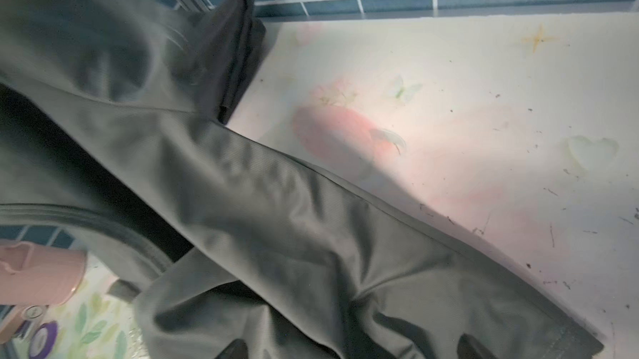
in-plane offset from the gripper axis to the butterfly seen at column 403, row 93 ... 7.4 centimetres to the right, 7.3 centimetres up
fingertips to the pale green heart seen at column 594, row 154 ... 26.6 centimetres
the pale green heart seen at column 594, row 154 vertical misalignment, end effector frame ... 3.3 centimetres up
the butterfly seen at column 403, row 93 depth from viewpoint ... 30.5 centimetres
